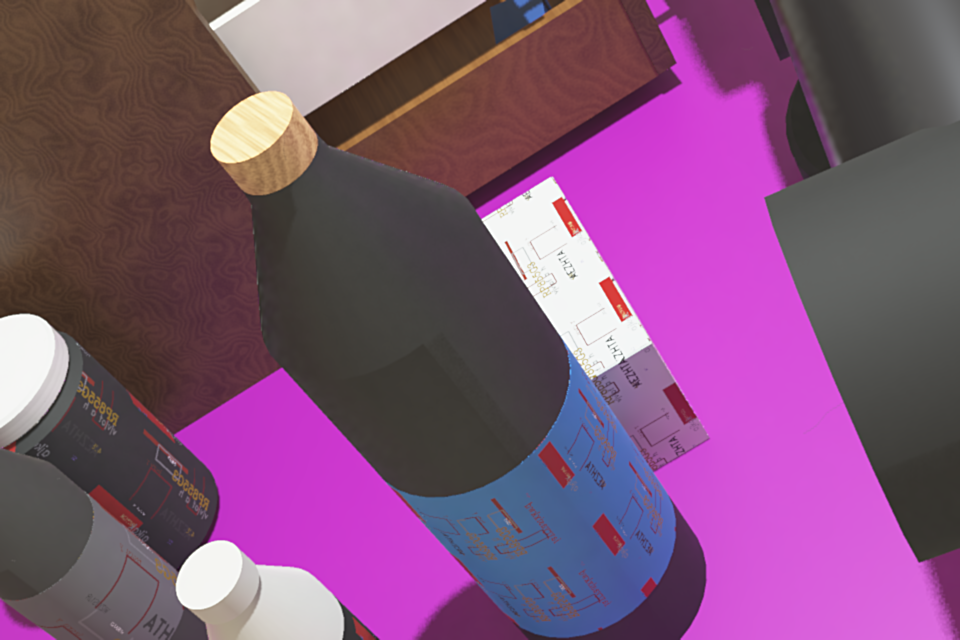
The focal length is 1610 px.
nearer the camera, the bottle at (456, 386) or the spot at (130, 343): bottle at (456, 386)
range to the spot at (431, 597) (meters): 0.77
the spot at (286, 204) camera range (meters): 0.51
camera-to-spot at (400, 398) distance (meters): 0.55
